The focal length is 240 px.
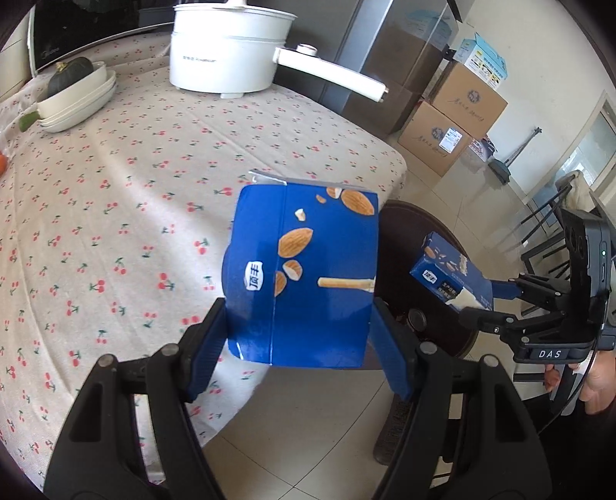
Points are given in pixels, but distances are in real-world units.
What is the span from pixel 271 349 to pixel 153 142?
0.279 m

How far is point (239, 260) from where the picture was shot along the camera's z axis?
10.9cm

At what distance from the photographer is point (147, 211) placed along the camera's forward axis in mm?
194

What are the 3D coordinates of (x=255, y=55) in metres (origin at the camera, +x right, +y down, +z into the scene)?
(-0.071, -0.311, 0.300)

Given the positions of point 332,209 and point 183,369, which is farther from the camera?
point 332,209

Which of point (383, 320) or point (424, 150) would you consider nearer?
point (383, 320)

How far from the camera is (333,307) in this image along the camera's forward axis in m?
0.108

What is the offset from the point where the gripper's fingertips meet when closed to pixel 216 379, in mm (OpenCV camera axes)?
(-60, 67, 16)

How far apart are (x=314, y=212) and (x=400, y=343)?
0.070 metres

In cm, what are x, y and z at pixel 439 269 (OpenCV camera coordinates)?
(11.3, 2.2, 16.4)

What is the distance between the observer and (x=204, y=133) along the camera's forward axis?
272 mm

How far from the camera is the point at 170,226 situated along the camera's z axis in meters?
0.190

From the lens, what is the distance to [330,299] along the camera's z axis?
10.8cm

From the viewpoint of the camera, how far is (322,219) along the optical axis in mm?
111

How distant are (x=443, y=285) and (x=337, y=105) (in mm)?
521

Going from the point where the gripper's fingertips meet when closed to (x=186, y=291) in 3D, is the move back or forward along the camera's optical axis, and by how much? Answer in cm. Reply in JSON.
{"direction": "forward", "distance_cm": 3.9}

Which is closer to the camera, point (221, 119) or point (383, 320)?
point (383, 320)

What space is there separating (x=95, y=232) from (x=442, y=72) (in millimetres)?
1494

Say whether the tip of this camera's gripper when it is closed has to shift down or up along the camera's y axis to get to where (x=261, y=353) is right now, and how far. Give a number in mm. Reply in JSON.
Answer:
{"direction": "down", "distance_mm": 19}

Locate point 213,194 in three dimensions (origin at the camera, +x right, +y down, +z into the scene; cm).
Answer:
(-8.2, -4.6, 21.5)

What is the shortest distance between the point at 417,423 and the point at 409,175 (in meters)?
1.095

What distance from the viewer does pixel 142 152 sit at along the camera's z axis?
22.4 cm

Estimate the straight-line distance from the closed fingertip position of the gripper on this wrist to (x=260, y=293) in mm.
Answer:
31

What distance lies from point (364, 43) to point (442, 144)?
865mm

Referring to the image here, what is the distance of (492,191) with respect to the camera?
140.9 cm

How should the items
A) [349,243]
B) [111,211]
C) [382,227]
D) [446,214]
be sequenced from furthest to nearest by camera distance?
[446,214] → [382,227] → [111,211] → [349,243]

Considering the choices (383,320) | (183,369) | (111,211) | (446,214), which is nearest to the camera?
(183,369)
